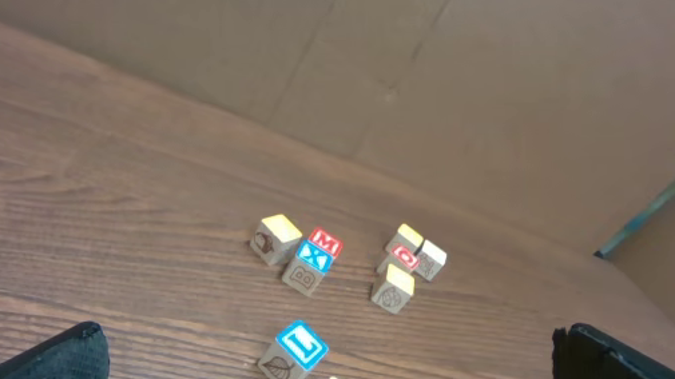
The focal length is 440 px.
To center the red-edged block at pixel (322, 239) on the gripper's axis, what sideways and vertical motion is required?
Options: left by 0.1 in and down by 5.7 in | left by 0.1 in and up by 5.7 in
left by 0.1 in and down by 5.7 in
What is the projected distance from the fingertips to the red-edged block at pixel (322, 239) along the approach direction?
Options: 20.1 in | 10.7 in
10.7 in
